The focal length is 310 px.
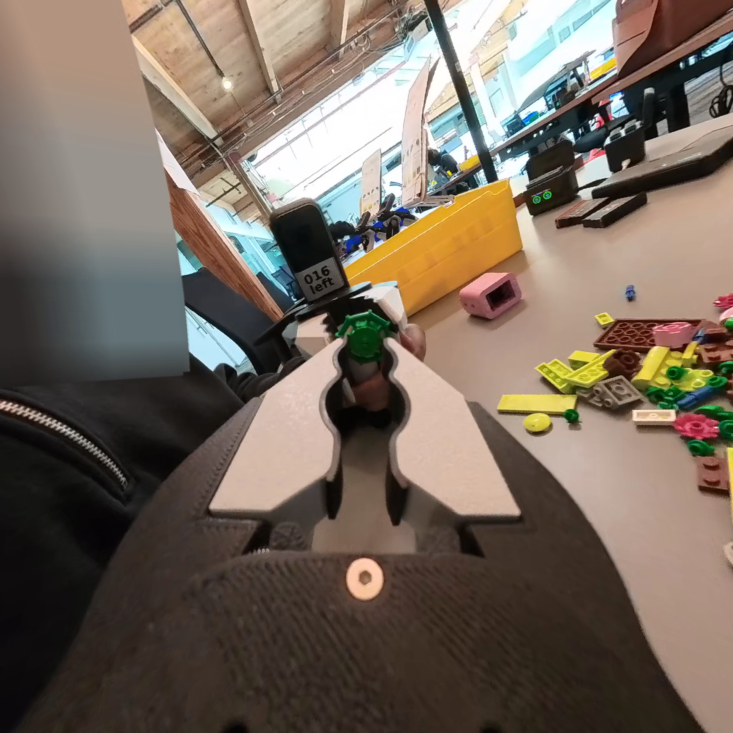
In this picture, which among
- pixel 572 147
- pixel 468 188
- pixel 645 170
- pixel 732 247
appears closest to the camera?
pixel 732 247

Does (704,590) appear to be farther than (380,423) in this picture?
No

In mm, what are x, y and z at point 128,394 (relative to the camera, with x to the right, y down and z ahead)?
(-186, 22, 240)

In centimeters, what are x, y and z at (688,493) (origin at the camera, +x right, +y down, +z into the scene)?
(13.6, 5.4, 13.0)

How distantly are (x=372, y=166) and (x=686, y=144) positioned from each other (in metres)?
2.270

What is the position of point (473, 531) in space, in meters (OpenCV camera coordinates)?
(0.021, 0.033, 0.061)

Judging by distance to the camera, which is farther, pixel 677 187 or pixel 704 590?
pixel 677 187

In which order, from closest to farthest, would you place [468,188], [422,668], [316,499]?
[422,668]
[316,499]
[468,188]

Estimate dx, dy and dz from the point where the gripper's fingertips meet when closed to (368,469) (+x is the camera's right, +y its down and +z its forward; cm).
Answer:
(0.1, 9.8, 10.0)

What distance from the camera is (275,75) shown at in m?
4.743

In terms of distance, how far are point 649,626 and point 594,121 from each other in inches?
162.09

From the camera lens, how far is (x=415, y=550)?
0.174 meters

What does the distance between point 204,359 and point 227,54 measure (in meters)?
3.910

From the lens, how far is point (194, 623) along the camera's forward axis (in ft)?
0.147

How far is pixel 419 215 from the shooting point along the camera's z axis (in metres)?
1.773

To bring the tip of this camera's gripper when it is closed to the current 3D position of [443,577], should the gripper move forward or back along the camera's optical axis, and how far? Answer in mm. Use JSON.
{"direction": "back", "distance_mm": 102}

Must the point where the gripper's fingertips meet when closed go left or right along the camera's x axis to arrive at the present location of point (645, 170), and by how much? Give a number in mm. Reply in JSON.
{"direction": "right", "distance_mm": 360}

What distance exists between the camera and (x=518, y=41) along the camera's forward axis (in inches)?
193.31

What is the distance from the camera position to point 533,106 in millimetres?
4912

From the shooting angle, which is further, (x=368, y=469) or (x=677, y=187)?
(x=677, y=187)

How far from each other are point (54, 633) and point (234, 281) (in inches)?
73.55

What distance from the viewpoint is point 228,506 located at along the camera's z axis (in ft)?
0.211

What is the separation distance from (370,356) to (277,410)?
0.221ft

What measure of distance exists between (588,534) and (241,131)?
659.8 centimetres

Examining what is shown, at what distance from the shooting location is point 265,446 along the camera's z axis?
3.09 inches

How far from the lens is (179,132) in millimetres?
4452

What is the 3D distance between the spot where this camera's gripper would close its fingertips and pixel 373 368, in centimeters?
9.9
